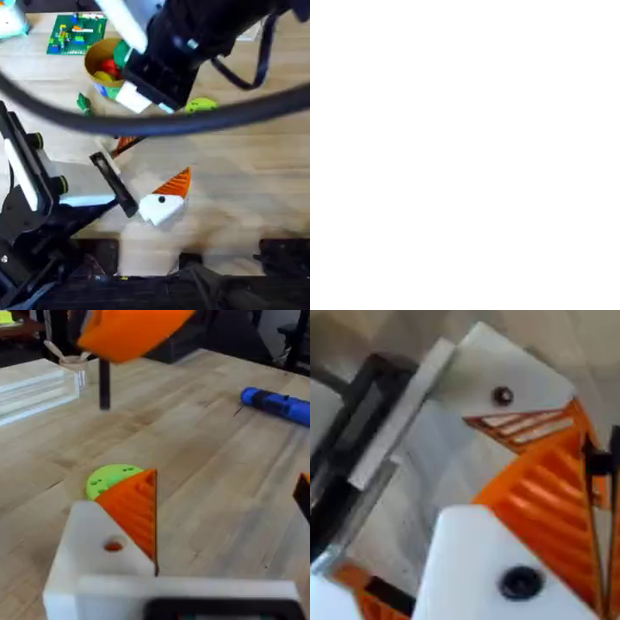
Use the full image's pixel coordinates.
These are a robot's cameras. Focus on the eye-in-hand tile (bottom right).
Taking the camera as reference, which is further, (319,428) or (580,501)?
(319,428)

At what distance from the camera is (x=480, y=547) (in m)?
0.146

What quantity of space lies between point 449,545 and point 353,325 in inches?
13.66

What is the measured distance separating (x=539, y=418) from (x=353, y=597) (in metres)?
0.119

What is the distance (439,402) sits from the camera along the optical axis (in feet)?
0.908

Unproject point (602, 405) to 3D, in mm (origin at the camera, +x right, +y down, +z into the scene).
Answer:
(102, -45, 438)

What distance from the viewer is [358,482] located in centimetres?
26.8

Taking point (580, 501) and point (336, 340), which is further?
point (336, 340)

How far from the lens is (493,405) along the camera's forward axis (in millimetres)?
274

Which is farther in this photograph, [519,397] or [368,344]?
[368,344]

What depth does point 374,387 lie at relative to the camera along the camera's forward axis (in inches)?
10.48

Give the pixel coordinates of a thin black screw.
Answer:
(619, 449)

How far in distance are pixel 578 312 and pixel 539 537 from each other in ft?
1.041

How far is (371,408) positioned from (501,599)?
155 millimetres

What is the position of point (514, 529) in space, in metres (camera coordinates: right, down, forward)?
(0.013, 0.016, 0.154)

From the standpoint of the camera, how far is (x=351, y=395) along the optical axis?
26.5 cm

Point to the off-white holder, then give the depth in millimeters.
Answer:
[491, 382], 272 millimeters

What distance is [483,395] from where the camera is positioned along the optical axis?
0.897 ft

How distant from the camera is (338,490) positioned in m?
0.278
